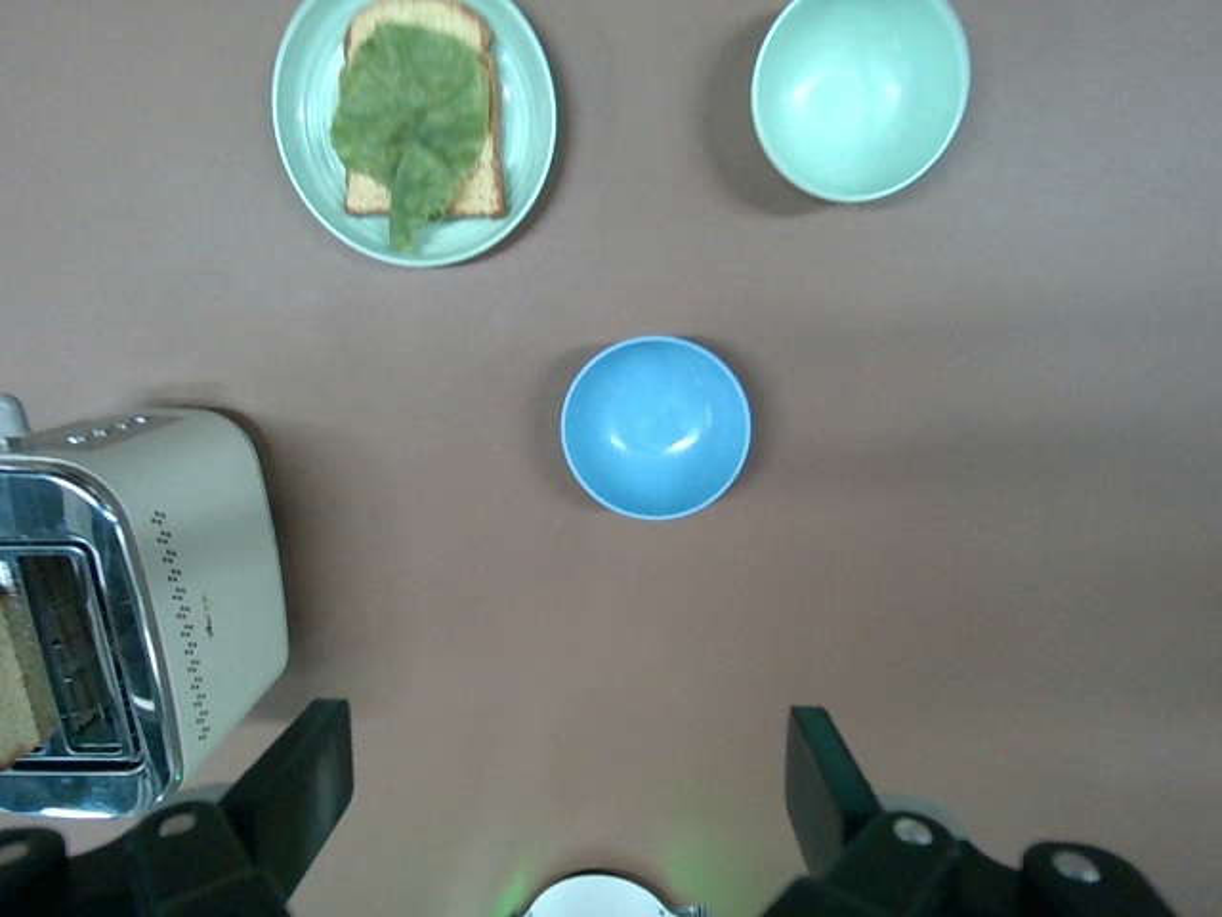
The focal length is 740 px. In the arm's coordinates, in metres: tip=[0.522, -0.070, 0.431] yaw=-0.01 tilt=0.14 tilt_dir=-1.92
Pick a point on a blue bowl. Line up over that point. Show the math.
Blue bowl: at (655, 419)
Where the gripper would land: (628, 428)
Offset right in the image: about 0.021 m
Offset up in the image: about 0.006 m
Image right, in the arm's axes = (cos(yaw), sin(yaw)) = (cos(-0.01), sin(-0.01)) = (1.000, -0.010)
Image up, in the arm's axes = (-sin(yaw), cos(yaw)) = (0.010, 1.000)
Move = offset right * image right + offset up * image up = 0.021 * (1.000, -0.010) + 0.006 * (0.010, 1.000) = (0.021, 0.006) m
Goal = tip + move = (0.522, -0.070) + (0.021, 0.006) = (0.543, -0.064) m
Length of the move = sqrt(0.021^2 + 0.006^2) = 0.022 m
Lined up before moving (within 0.02 m)? 0.022 >= 0.02, so no
